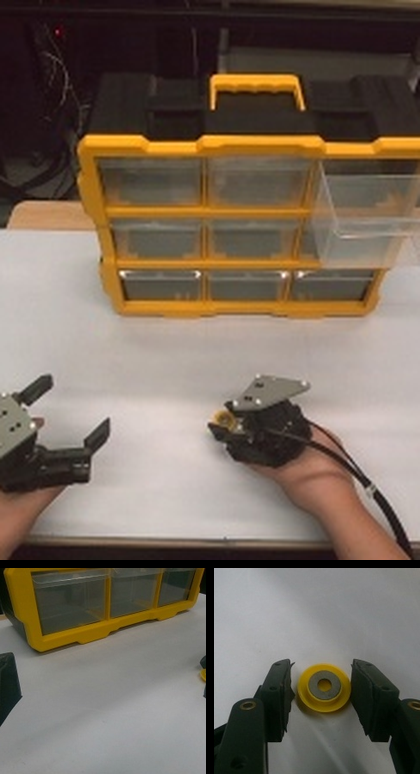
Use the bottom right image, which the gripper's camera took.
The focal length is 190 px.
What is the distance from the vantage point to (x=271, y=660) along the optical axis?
0.383ft

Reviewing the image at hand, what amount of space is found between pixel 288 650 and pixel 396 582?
113mm

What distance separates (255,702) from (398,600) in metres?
0.137

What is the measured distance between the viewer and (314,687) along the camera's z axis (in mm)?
102

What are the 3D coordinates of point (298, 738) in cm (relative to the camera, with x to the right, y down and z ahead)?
(-1.0, 3.4, 9.4)

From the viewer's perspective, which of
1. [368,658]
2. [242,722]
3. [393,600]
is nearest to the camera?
[242,722]

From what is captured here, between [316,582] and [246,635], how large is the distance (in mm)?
76

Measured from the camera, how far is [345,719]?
3.98 inches

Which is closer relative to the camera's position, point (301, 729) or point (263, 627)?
point (301, 729)

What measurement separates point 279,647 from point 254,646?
0.054 feet

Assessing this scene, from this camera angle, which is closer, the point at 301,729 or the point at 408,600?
the point at 301,729

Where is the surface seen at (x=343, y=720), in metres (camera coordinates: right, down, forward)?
(0.014, 0.026, 0.101)

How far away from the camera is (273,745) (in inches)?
3.62

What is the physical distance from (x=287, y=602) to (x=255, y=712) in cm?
10.7

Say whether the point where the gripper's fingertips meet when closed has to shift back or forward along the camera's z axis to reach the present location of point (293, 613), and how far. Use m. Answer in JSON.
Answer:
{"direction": "forward", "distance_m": 0.026}

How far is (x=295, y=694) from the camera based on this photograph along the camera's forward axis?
106mm

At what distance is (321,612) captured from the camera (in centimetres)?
14.0

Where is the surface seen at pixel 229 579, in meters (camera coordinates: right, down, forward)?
(-0.075, -0.078, 0.154)

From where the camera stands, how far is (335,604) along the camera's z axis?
0.145 m

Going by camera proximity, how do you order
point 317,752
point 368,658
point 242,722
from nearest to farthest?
point 242,722 < point 317,752 < point 368,658

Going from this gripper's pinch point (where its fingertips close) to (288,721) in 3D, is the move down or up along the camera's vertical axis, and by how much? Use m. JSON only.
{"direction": "down", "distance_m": 0.020}

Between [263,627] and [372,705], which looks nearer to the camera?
[372,705]

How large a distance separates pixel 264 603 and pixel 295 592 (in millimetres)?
27

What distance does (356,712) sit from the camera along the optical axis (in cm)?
10.0

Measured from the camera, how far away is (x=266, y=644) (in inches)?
4.83

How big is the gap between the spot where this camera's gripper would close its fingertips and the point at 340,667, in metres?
0.015

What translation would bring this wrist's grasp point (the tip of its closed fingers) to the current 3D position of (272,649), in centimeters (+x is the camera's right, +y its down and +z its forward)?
(-3.1, -2.0, 0.8)
